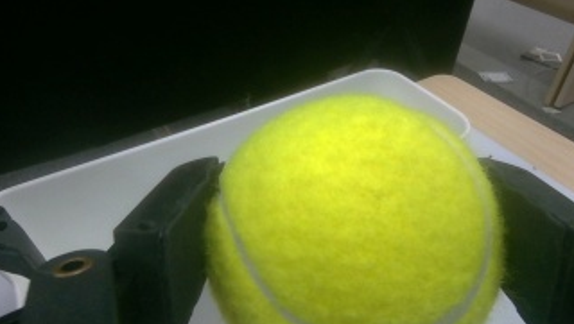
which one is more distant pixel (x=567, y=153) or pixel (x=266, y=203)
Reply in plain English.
Of the two, pixel (x=567, y=153) and pixel (x=266, y=203), the farther is pixel (x=567, y=153).
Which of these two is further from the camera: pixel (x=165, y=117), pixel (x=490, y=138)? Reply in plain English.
Seen from the camera, of pixel (x=165, y=117) and pixel (x=490, y=138) the further one is pixel (x=165, y=117).
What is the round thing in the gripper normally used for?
Playing tennis.
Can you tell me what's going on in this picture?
A fuzzy yellow tennis ball is held between dark gripper fingers, with a white bin behind it.
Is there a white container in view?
Yes, there is a white container.
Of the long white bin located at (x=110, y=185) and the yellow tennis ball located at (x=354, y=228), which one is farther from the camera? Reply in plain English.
As for the yellow tennis ball located at (x=354, y=228) and the long white bin located at (x=110, y=185), the farther away is the long white bin.
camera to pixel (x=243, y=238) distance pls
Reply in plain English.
The depth of pixel (x=243, y=238) is 7.8 cm.
